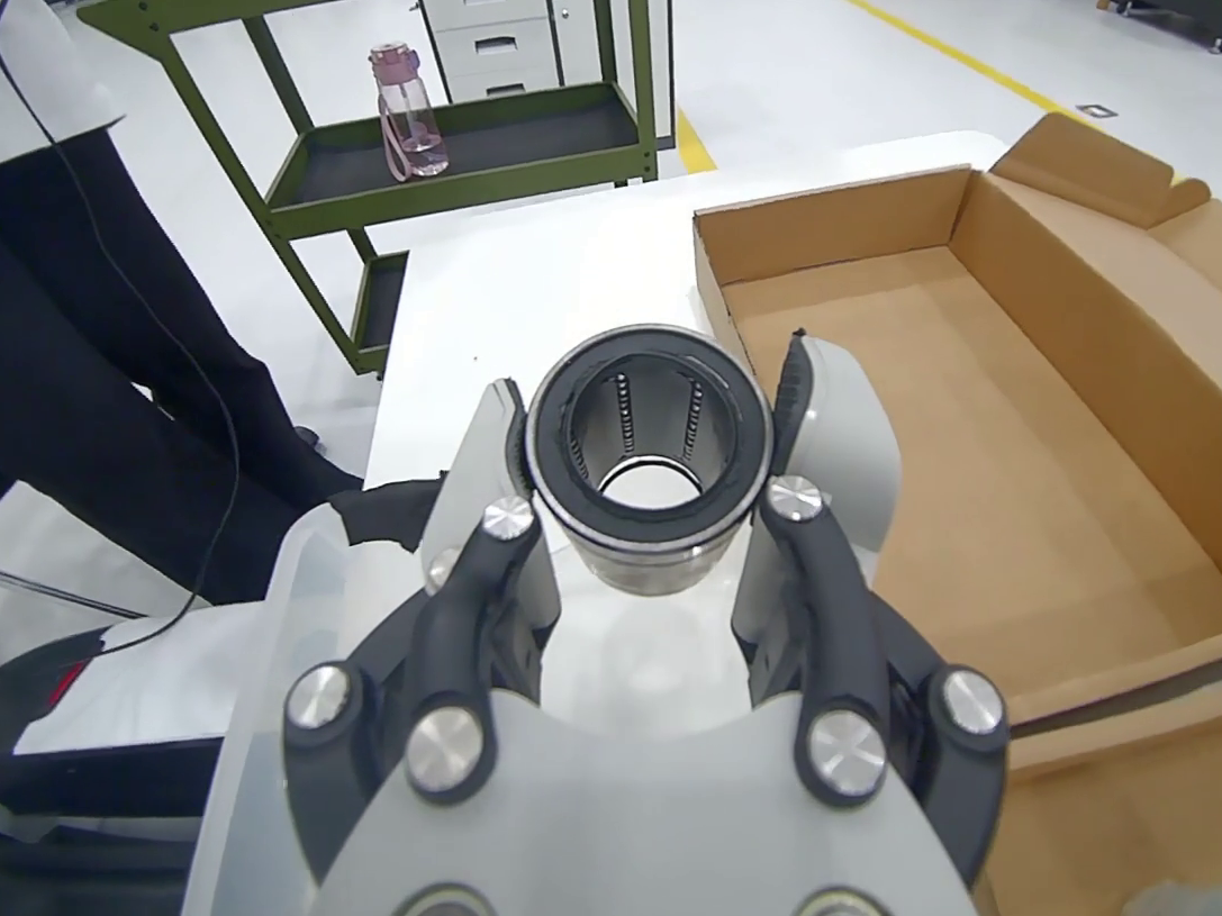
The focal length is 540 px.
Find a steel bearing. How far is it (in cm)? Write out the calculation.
Position in the image: (649, 546)
Edge pixels: (557, 517), (754, 386)
Span in pixels = √((754 − 557)² + (517 − 386)²) = 237 px
Physical span ≈ 4.6 cm
Distance = focal length × physical span / span in pixels = 540 × 4.6 / 237 = 10.5 cm
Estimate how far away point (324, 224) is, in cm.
85.8
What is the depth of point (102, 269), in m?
0.527
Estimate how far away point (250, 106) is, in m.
2.410
